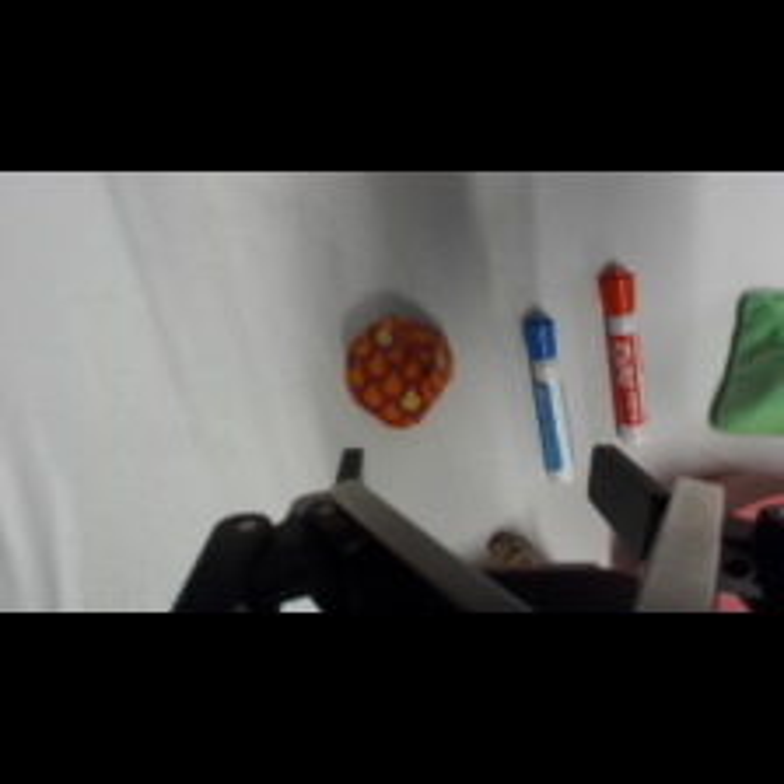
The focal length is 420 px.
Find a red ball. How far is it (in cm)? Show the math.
Pixel: (400, 369)
Opposite edges: (369, 409), (427, 322)
Size in the image = √((427 − 369)² + (409 − 322)²) = 105 px
Actual size ≈ 6.7 cm
Depth = focal length × actual size / size in the image = 420 × 6.7 / 105 = 26.8 cm
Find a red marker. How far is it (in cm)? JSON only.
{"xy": [621, 348], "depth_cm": 27.8}
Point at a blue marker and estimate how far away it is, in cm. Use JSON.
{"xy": [547, 393], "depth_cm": 28.8}
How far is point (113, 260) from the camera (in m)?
0.279
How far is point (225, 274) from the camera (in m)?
0.280
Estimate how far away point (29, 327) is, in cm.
29.3
